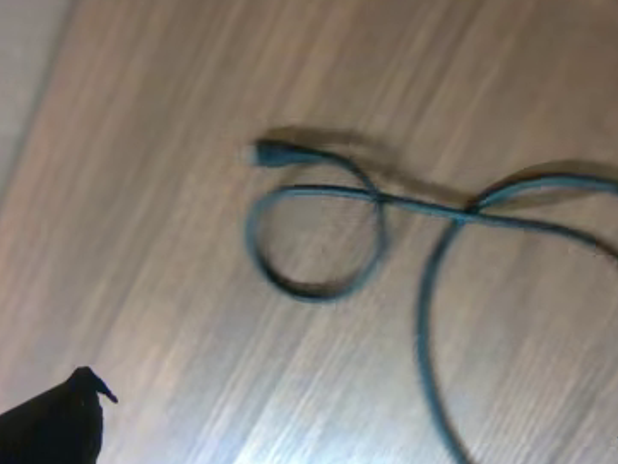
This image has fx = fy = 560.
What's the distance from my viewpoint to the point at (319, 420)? roughly 32.0 centimetres
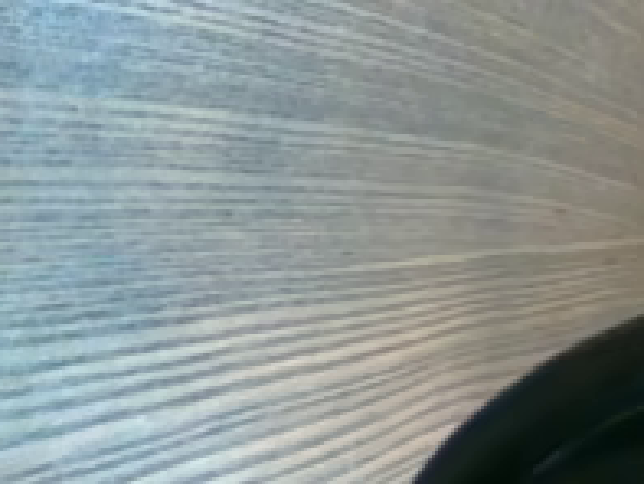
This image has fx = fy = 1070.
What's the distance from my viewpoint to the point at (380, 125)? roughly 25.2 centimetres
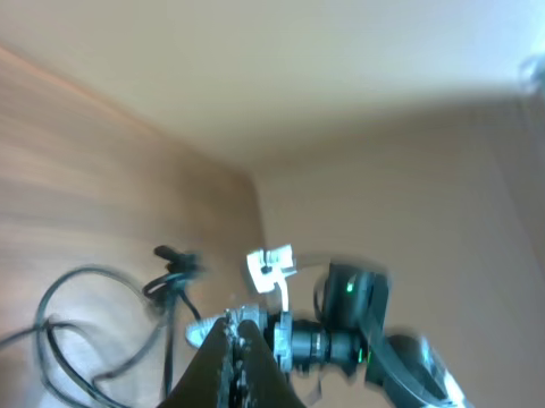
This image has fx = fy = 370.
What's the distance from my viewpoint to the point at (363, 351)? roughly 42.4 centimetres
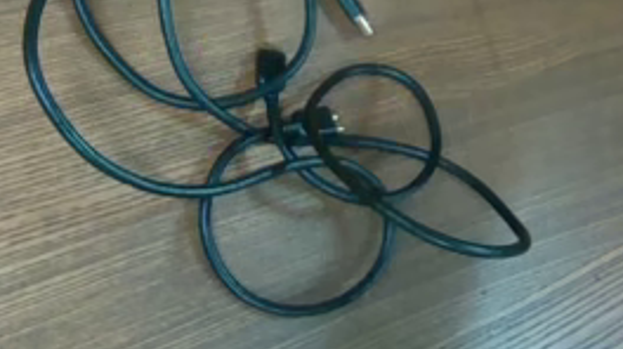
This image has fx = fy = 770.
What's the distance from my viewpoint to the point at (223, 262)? roughly 35.4 centimetres
